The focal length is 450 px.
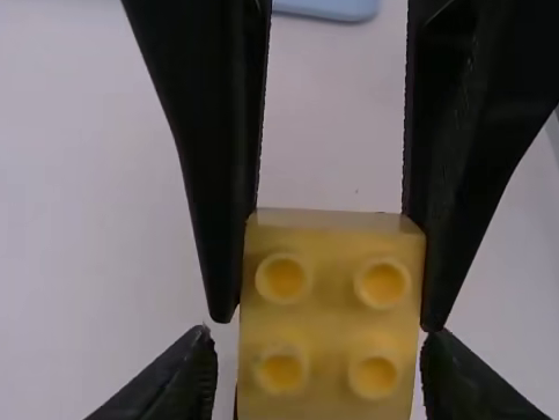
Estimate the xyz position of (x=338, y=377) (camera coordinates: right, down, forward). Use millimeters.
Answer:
(11, 30, 82)

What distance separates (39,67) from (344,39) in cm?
26.0

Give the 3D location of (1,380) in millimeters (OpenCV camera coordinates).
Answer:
(-147, 90, 255)

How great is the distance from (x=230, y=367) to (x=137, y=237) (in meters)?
0.103

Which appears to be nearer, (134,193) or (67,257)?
(67,257)

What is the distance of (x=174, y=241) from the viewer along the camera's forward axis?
30.2cm

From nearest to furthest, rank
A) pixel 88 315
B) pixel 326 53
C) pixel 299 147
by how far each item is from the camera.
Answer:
pixel 88 315
pixel 299 147
pixel 326 53

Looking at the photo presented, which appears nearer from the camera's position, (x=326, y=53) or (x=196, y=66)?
(x=196, y=66)

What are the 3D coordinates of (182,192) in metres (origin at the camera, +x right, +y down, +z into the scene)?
(-0.067, -0.012, 0.320)

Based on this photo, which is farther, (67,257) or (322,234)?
(67,257)

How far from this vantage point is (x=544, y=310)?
11.59 inches

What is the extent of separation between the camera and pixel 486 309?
0.292 m

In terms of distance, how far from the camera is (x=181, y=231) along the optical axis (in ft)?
1.002

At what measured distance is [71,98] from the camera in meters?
0.354

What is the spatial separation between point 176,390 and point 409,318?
41 millimetres

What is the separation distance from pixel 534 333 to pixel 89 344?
274 millimetres

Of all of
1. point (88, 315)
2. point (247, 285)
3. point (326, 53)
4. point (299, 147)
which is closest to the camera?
point (247, 285)

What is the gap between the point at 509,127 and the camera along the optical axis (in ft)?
0.200

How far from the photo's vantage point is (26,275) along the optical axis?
0.931 feet

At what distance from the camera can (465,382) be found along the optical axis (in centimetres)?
6.8

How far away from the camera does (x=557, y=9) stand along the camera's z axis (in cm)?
5.2

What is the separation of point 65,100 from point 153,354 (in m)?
0.209
